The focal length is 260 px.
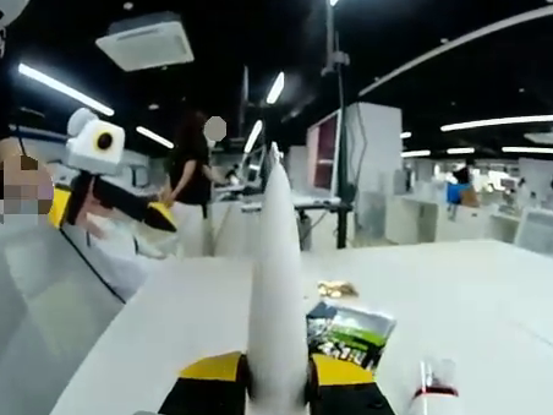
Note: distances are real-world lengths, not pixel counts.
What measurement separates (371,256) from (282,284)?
57.5 cm

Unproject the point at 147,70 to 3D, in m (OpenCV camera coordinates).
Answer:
(-1.928, -2.134, 3.167)

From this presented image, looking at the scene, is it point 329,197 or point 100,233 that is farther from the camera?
point 329,197

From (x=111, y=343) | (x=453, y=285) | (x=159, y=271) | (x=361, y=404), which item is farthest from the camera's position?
(x=159, y=271)

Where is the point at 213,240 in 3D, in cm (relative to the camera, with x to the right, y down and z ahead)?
(-51.5, 26.5, 206.0)

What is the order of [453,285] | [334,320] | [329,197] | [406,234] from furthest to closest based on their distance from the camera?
[406,234] > [329,197] > [453,285] > [334,320]

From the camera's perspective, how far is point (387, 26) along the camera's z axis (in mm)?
2263

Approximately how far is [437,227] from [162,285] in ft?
9.968

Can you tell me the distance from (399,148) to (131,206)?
4987mm

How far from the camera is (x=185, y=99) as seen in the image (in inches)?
177.12

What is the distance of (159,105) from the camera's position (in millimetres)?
4596

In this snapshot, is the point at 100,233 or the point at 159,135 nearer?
the point at 100,233

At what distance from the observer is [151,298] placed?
0.372 meters

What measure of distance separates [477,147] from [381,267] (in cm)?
566.6

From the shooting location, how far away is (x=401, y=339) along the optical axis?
255 mm

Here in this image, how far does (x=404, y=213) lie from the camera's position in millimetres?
3531

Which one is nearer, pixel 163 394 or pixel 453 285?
pixel 163 394

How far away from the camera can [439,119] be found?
4.542m

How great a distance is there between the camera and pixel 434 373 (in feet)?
0.476

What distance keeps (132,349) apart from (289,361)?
0.250 m

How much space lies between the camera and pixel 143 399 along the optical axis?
15.9 cm

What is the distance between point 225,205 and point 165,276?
1.484 meters

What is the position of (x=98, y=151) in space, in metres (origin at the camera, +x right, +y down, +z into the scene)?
(-0.213, -0.074, 0.253)
